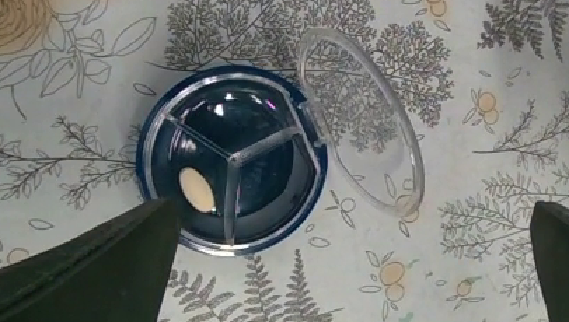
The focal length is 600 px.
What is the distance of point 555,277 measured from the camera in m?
0.125

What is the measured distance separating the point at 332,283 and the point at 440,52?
0.386 feet

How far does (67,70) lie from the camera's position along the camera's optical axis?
0.757ft

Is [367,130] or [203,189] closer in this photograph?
[203,189]

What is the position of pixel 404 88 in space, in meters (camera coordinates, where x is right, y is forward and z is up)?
(0.056, 0.272, 0.033)

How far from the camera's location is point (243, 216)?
248 millimetres

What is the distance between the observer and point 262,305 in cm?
26.6

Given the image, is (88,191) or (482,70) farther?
(482,70)

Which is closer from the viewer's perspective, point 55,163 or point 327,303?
point 55,163

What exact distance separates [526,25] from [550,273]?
0.193 m

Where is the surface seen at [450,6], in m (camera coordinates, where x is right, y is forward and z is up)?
(0.078, 0.272, 0.072)

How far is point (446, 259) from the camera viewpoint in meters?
0.291

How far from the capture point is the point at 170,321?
25.6cm

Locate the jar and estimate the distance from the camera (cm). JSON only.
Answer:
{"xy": [233, 161], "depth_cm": 24.2}

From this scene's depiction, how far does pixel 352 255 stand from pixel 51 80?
144 millimetres

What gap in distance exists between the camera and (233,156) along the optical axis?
0.794 feet

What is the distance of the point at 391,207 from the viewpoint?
0.912 ft

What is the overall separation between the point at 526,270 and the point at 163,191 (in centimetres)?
19.4
